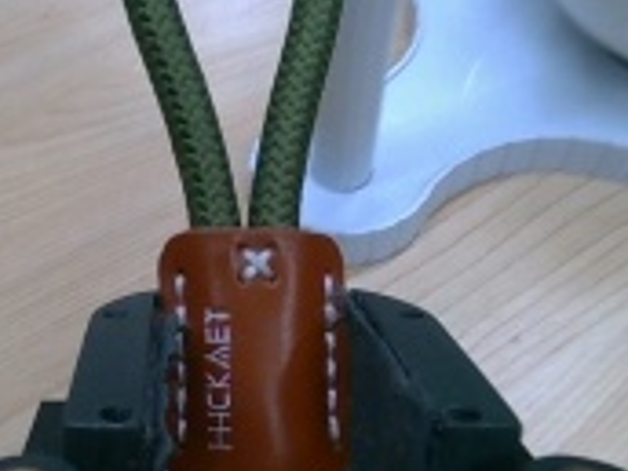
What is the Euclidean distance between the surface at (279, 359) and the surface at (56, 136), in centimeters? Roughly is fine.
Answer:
21 cm
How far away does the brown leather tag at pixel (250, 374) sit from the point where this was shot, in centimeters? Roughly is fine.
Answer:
9 cm
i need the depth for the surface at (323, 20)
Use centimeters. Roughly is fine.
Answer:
10 cm
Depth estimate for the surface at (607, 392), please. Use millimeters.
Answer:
232 mm
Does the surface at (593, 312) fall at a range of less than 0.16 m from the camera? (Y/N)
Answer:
N
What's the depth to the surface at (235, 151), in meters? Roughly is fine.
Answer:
0.28 m
